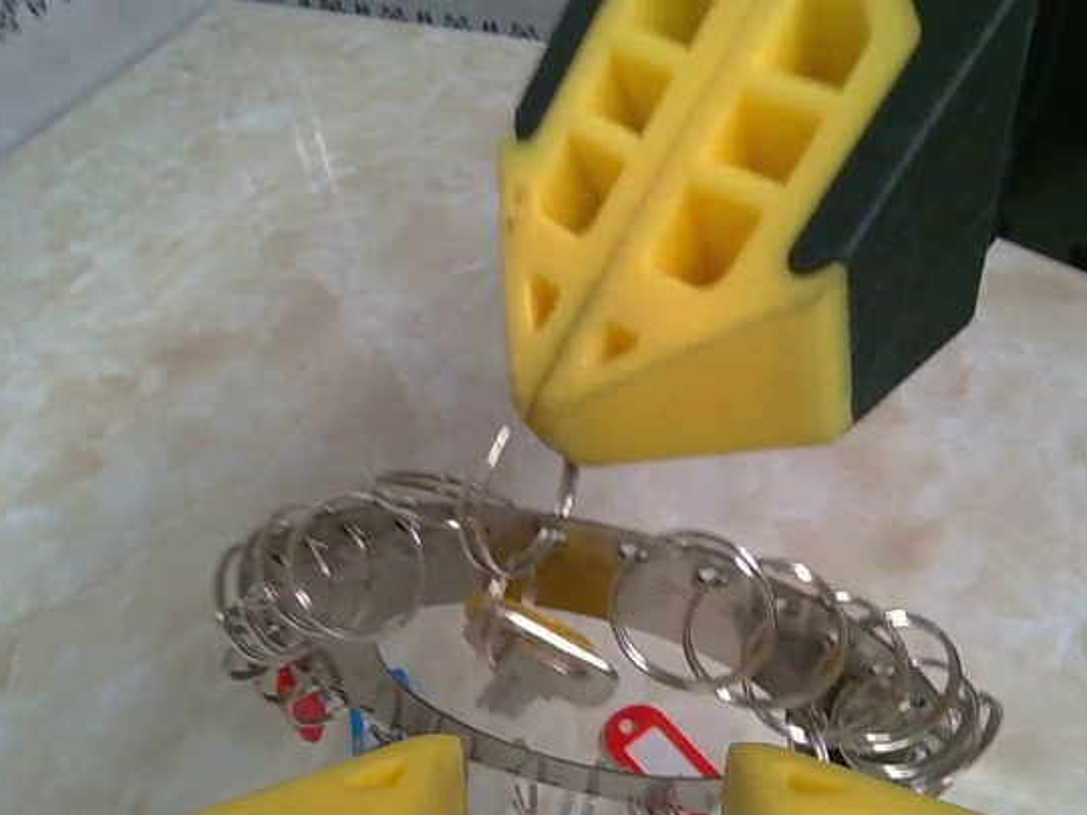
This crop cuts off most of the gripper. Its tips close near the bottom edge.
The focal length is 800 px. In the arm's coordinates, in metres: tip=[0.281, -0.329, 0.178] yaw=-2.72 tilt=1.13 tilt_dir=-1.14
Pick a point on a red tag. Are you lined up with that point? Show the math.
Red tag: pixel (655, 737)
Spot straight below the gripper: below the image
Error right in the image: about 0.016 m
Error up in the image: about 0.066 m
Image right, in the arm's axes = (cos(yaw), sin(yaw)) = (cos(-2.72), sin(-2.72)) = (-0.912, -0.409)
Image up, in the arm's axes = (-sin(yaw), cos(yaw)) = (0.409, -0.912)
Move = error right * image right + error up * image up = 0.016 * (-0.912, -0.409) + 0.066 * (0.409, -0.912) = (0.012, -0.067) m
Goal = tip + move = (0.281, -0.329) + (0.012, -0.067) = (0.293, -0.396) m
Distance to move = sqrt(0.012^2 + (-0.067)^2) = 0.068 m
Lined up (within 0.02 m)? 0.068 >= 0.02, so no
